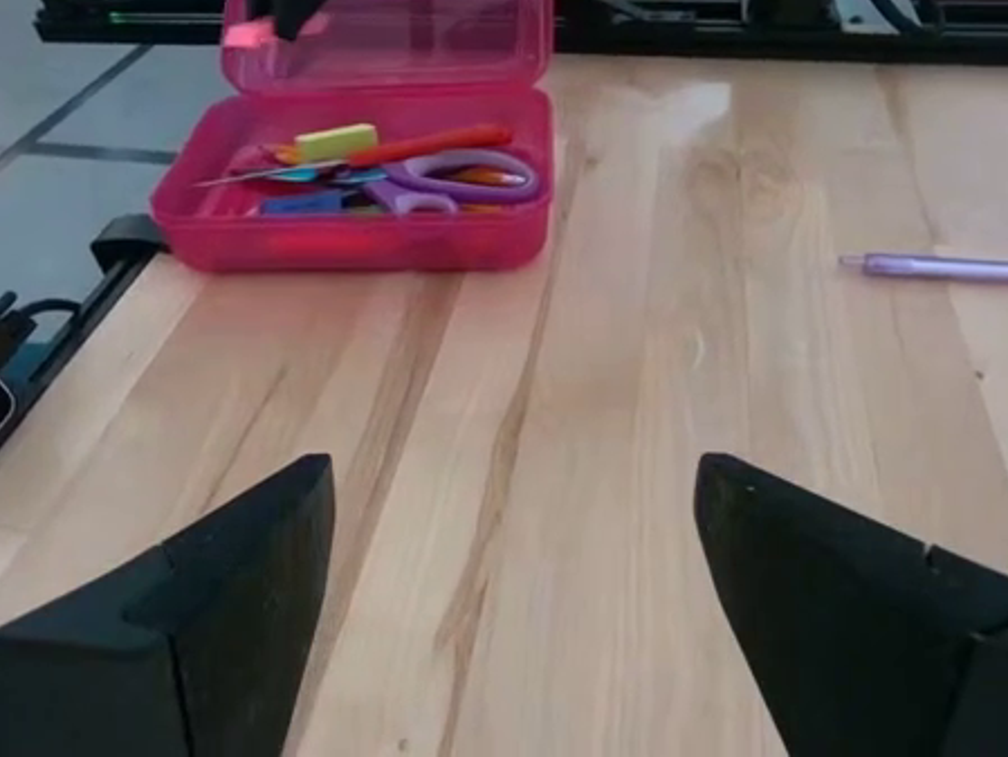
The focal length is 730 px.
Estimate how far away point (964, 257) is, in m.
0.36
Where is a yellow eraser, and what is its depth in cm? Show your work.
Pixel: (322, 147)
Edges: (297, 151), (376, 135)
Size in the image = sqrt((376 - 297)**2 + (151 - 135)**2) = 81 px
Real size ~ 5.0 cm
Distance = focal length * real size / size in the image = 730 * 5.0 / 81 = 45.1 cm
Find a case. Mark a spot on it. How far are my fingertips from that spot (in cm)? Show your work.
Where the fingertips would meet: at (512, 480), depth ~ 10.9 cm
Case: at (418, 59), depth ~ 49.1 cm
Forward = object depth - fingertip depth = 49.1 - 10.9 = 38.2 cm
Right of the fingertips ~ -2.6 cm
Down from the fingertips ~ -21.9 cm
Distance = sqrt(forward**2 + right**2 + down**2) = sqrt(38.2**2 + (-2.6)**2 + (-21.9)**2) = 44.1 cm
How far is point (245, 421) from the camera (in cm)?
32.8
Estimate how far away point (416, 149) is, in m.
0.42
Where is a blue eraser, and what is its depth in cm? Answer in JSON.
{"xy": [317, 203], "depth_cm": 41.1}
